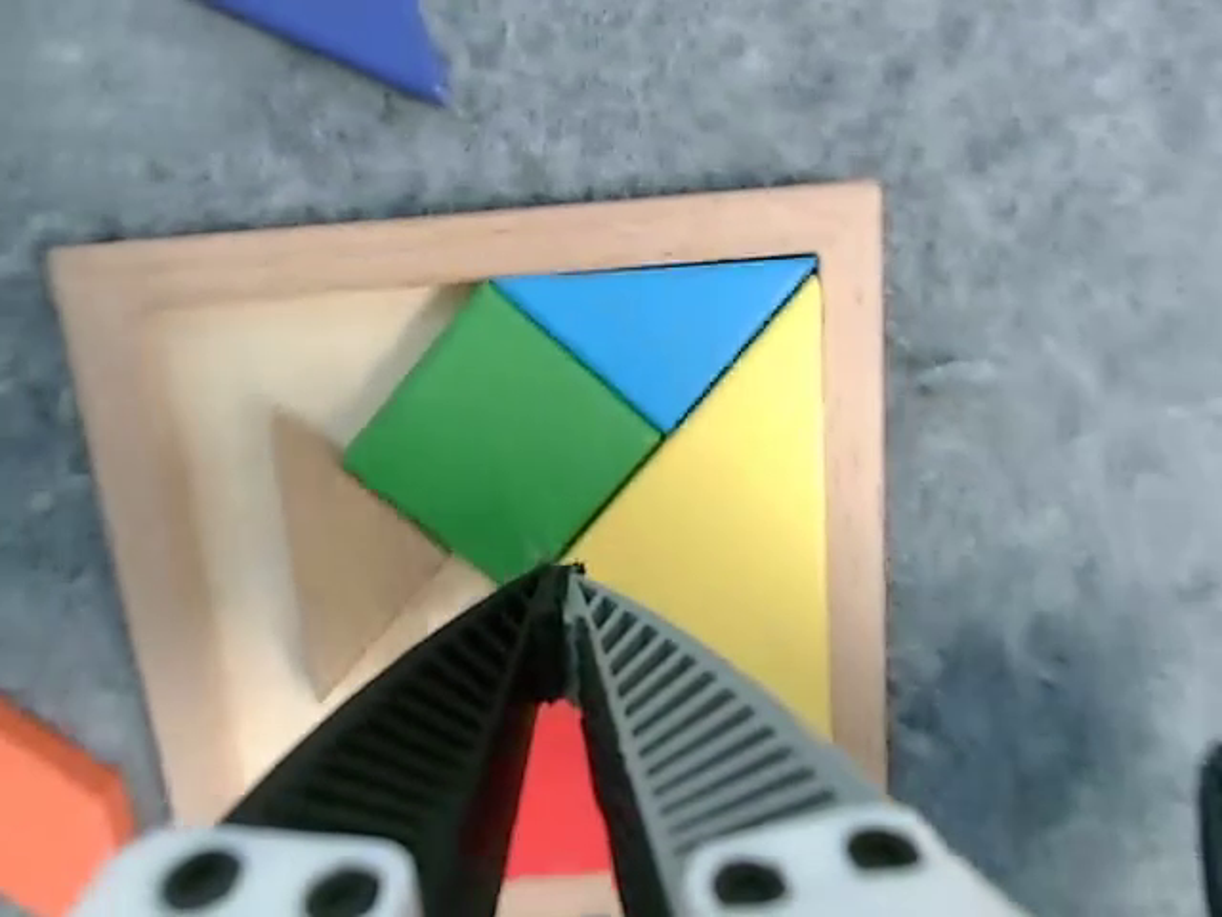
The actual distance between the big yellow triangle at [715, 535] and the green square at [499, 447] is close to 3.6 cm.
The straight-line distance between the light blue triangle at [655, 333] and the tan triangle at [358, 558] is 6.0 cm.
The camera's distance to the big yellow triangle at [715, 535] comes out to 13.5 cm.
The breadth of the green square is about 3.5 cm.
